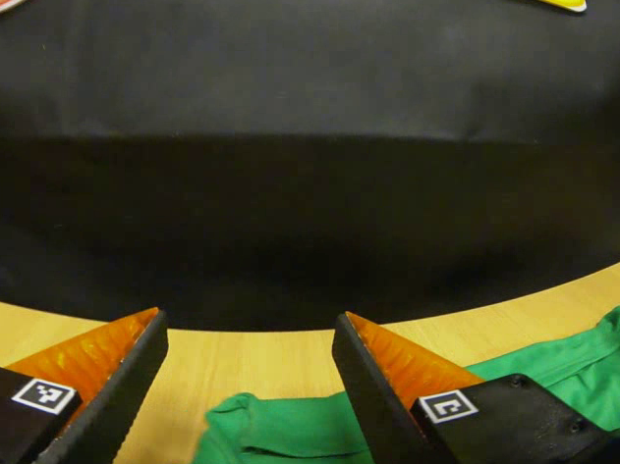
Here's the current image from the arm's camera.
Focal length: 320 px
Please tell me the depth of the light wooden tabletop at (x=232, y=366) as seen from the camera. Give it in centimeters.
22.9 centimeters
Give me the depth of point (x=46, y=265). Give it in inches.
8.1 inches
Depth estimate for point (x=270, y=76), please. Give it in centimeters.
16.9 centimeters
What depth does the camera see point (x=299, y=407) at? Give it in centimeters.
21.7 centimeters
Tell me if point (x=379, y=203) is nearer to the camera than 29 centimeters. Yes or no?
yes
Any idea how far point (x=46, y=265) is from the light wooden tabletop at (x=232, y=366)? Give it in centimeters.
18.9 centimeters
